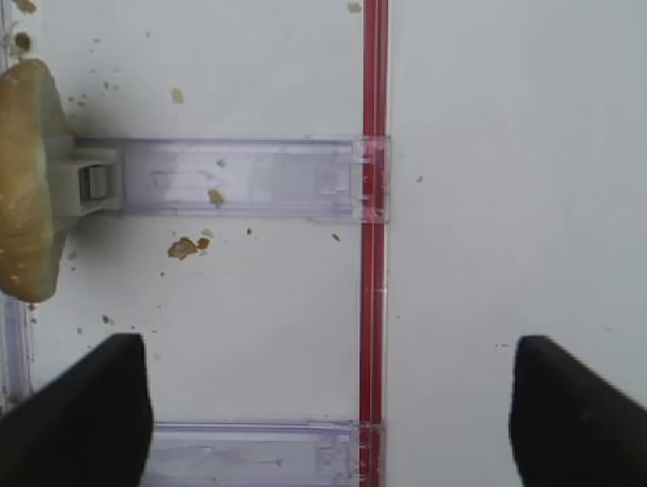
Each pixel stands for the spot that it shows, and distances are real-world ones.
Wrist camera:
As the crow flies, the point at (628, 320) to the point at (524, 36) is 13 cm.
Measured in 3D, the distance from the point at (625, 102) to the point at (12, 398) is 31 cm.
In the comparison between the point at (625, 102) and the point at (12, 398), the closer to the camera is the point at (625, 102).
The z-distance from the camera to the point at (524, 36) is 26 cm.
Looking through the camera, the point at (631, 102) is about 27 cm away.
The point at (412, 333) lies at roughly 29 cm from the camera.
